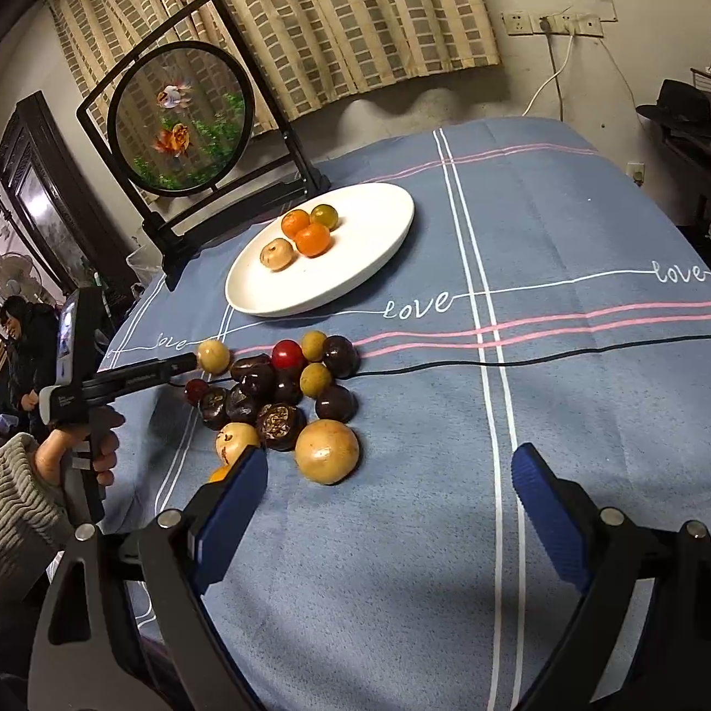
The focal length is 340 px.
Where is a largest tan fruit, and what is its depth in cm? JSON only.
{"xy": [326, 452], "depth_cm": 21.2}
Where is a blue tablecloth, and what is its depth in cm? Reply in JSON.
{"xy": [588, 230], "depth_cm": 27.1}
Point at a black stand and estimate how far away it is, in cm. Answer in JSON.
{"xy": [183, 118], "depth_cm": 37.0}
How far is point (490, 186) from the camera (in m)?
0.364
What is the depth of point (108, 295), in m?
1.253
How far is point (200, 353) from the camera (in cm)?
32.7
